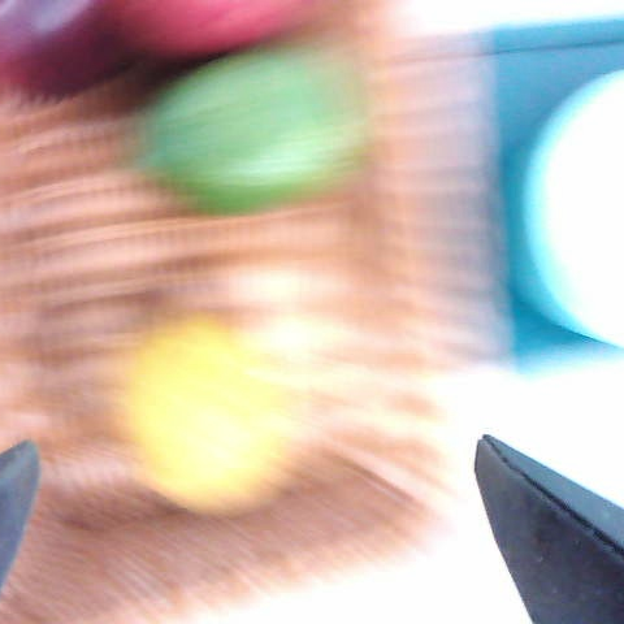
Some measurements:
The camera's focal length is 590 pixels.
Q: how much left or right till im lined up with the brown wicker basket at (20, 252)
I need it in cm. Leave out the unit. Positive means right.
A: -9.6
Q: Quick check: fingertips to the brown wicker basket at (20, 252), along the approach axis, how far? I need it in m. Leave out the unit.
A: 0.124
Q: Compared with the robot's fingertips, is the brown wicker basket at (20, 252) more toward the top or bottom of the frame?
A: top
